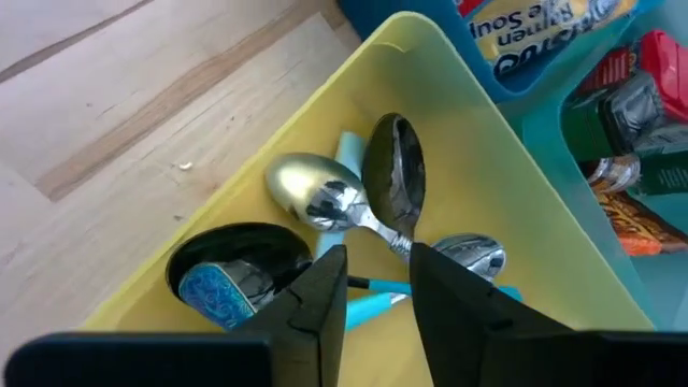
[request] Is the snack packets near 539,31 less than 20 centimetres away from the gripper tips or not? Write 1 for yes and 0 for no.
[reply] 1
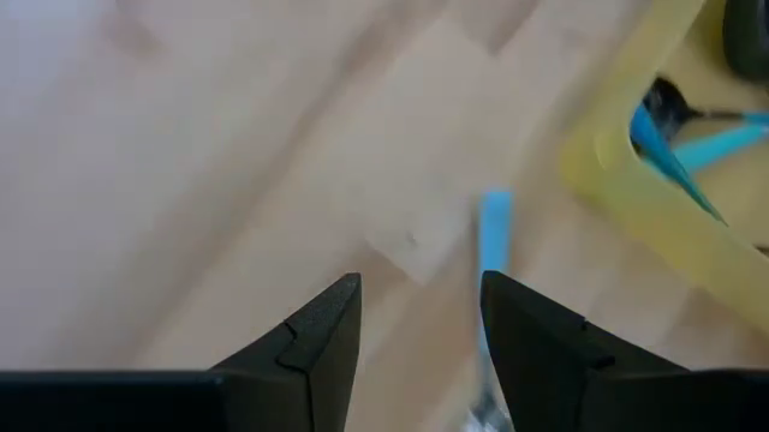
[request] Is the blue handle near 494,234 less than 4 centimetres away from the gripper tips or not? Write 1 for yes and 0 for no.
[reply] 0
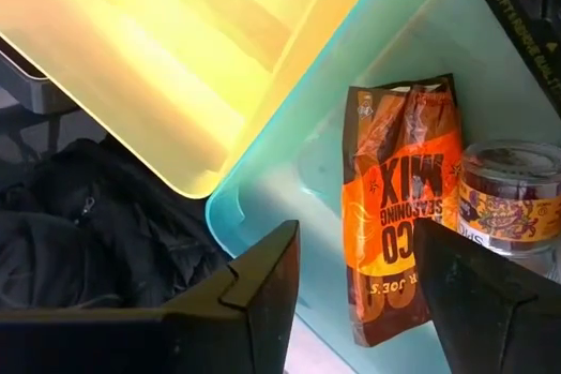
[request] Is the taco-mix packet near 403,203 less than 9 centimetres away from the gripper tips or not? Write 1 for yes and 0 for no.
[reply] 1
